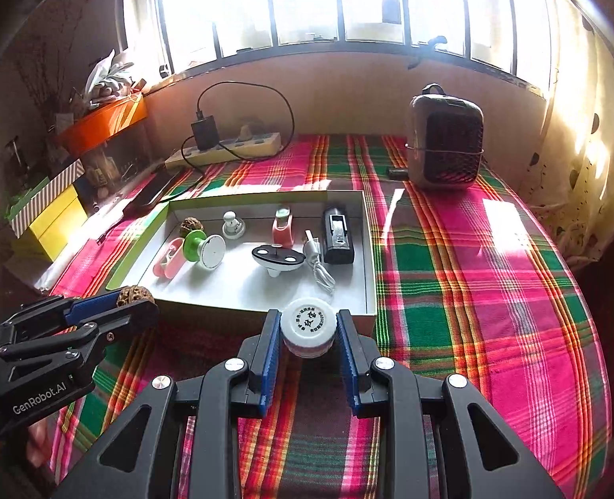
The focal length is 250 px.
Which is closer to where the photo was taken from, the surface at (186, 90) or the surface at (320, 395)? surface at (320, 395)
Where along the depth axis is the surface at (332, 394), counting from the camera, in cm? 14.1
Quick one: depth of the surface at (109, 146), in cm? 40.2
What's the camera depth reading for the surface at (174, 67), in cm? 43.0
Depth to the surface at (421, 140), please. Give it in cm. 26.1
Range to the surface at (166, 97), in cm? 46.9
